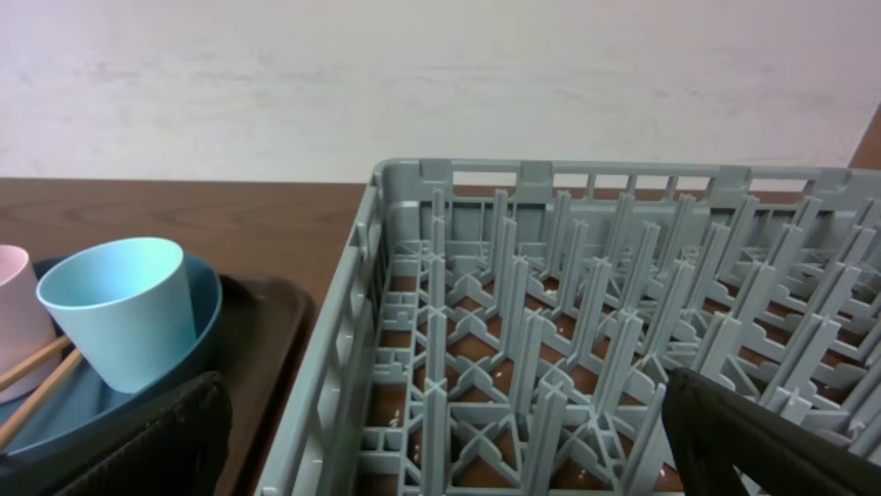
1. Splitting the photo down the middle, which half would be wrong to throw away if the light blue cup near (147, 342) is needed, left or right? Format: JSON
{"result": "left"}
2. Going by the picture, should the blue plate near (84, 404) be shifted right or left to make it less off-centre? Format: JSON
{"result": "right"}
